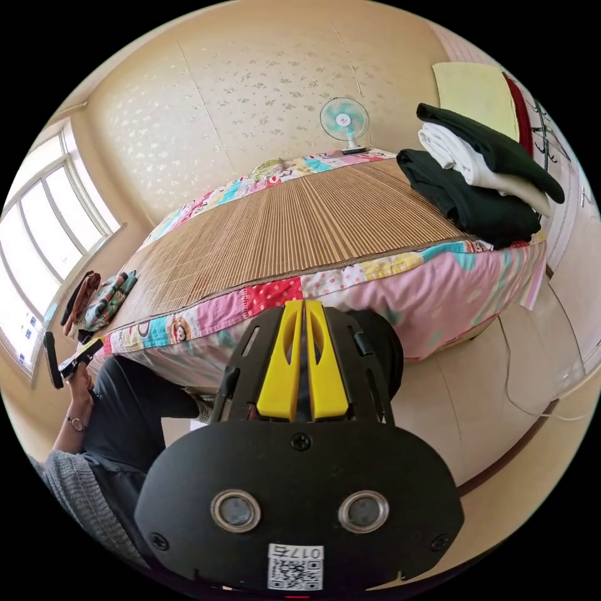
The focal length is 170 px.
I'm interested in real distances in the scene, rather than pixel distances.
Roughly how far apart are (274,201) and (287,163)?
98.5cm

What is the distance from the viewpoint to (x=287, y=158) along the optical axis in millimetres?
1282

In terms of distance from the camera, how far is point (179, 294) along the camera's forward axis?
1.303 feet

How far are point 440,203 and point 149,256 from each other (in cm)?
131.8

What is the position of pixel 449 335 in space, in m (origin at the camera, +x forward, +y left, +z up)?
(0.348, -0.374, -0.074)

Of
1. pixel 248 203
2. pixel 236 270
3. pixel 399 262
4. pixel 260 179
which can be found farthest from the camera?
pixel 260 179

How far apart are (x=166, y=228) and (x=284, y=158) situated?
119.9 cm

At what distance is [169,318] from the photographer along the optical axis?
1.146ft

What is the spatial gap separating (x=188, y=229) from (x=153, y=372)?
737 mm

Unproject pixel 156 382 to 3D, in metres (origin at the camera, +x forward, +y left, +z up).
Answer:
(0.471, 0.524, -0.276)

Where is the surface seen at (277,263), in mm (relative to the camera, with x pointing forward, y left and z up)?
(360, 51, 90)

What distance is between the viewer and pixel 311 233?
0.41 m

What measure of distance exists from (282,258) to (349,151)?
1.33m

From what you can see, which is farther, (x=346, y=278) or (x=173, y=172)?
(x=173, y=172)

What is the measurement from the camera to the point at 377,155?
0.84 metres

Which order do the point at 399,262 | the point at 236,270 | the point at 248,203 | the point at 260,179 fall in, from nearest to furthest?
the point at 399,262 < the point at 236,270 < the point at 248,203 < the point at 260,179

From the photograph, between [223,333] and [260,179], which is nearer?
[223,333]

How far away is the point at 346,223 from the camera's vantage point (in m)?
0.39

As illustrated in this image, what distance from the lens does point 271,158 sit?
1.27m

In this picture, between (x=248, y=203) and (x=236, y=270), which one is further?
(x=248, y=203)

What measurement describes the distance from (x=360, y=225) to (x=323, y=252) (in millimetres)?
126

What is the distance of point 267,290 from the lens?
0.32m

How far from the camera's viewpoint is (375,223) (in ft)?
1.20
